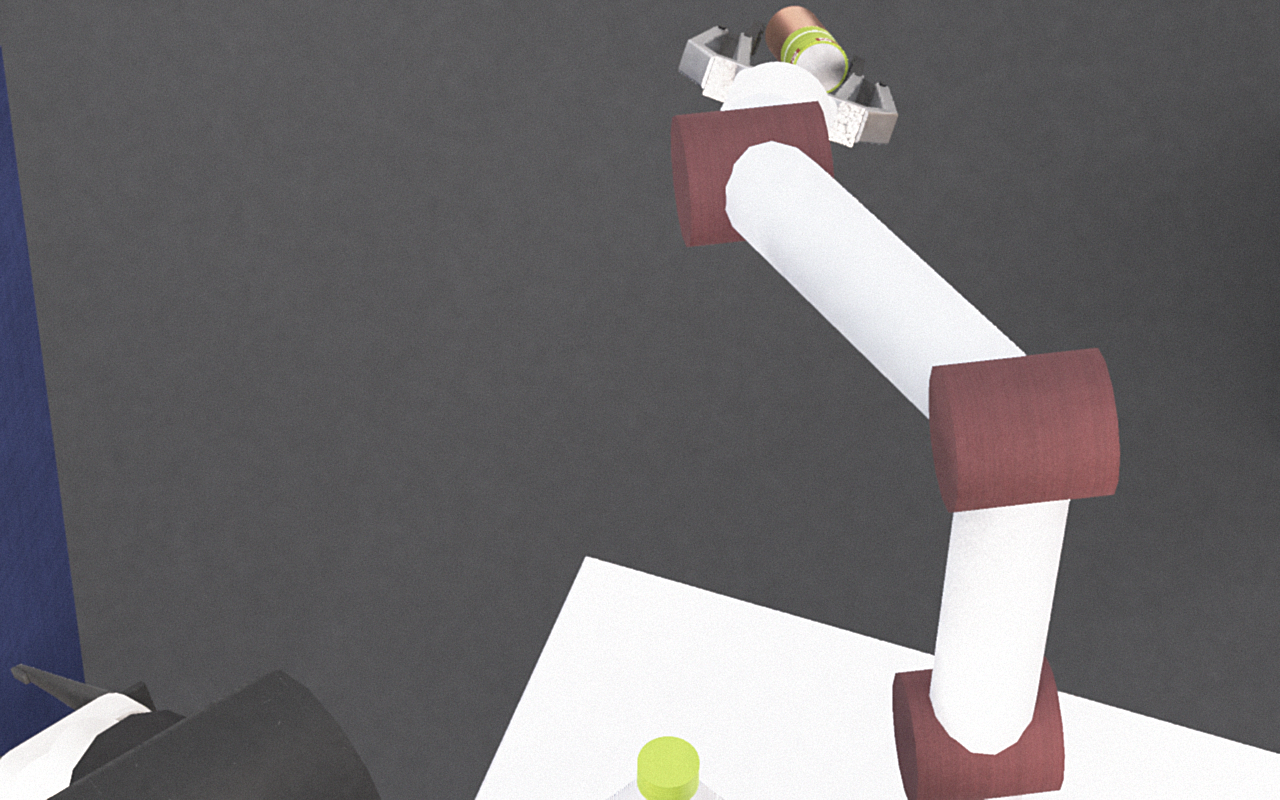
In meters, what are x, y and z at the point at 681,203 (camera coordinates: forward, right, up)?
(2.522, 0.022, 0.102)

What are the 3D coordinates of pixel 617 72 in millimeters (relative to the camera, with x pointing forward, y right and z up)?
(4074, -19, 276)

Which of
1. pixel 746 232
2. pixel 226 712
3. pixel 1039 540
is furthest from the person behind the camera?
pixel 746 232

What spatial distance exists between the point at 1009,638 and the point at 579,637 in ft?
1.480

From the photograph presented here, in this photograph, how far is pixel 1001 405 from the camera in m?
2.199

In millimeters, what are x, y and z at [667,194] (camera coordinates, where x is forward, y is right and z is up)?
(3986, 23, 169)

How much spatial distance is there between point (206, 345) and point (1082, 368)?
5.754 feet

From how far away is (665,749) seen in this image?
90.48 inches

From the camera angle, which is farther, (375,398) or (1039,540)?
(375,398)

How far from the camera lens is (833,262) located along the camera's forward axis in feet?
7.774

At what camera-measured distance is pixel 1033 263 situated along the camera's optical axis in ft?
12.934

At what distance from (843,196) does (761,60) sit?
1.670 m

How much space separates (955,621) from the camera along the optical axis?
7.670 ft

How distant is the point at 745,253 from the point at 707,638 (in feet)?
4.084

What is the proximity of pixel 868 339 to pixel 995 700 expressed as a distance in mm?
195

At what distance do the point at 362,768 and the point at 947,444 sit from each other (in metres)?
0.320

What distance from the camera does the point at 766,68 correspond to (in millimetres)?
2620

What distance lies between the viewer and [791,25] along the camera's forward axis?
2786 mm

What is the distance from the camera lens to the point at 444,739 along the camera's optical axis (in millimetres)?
3633

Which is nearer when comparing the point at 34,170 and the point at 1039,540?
the point at 1039,540

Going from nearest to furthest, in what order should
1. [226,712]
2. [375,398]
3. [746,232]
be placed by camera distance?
[226,712]
[746,232]
[375,398]

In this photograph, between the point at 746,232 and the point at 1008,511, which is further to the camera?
the point at 746,232

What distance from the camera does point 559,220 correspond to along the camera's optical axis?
3967 millimetres
